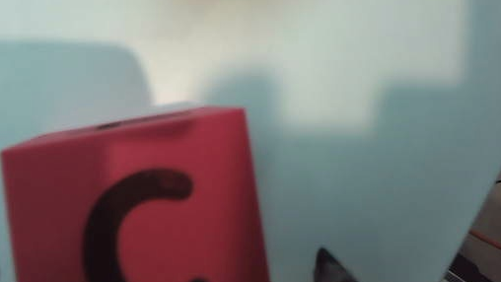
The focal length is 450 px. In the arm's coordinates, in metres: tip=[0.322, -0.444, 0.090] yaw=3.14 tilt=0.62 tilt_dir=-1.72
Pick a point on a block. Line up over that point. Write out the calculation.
Block: pixel (134, 221)
Spot straight below the gripper: (153, 264)
Gap right in the picture: about -0.004 m
Gap up in the picture: about 0.010 m
Picture right, in the arm's axes = (cos(yaw), sin(yaw)) = (cos(3.14), sin(3.14)) = (-1.000, 0.002)
Picture up, in the arm's axes = (-sin(yaw), cos(yaw)) = (-0.002, -1.000)
Move = gap right * picture right + gap up * picture up = -0.004 * (-1.000, 0.002) + 0.010 * (-0.002, -1.000) = (0.004, -0.010) m
New position = tip + move = (0.322, -0.444) + (0.004, -0.010) = (0.326, -0.454) m
Distance to move = sqrt(0.004^2 + (-0.010)^2) = 0.011 m
Lined up before moving (within 0.02 m)? 0.011 < 0.02, so yes
